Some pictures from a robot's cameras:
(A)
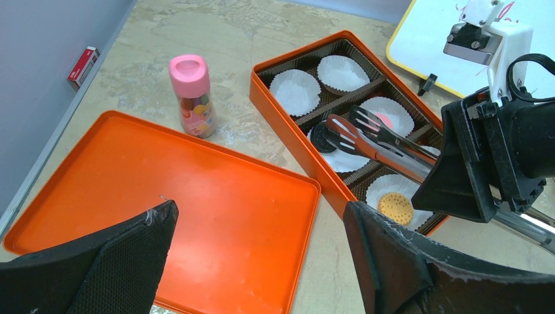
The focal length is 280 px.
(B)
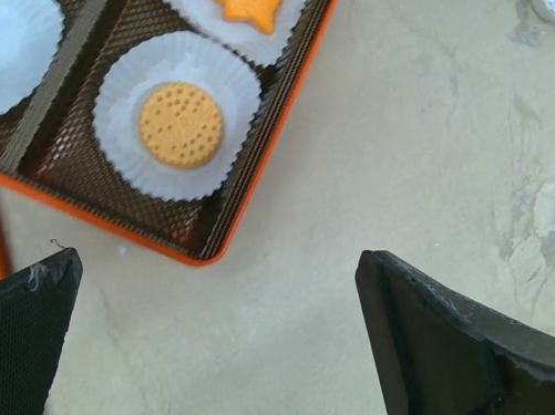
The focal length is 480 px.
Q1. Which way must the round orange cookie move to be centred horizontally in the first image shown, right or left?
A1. left

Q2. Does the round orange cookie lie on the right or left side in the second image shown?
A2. left

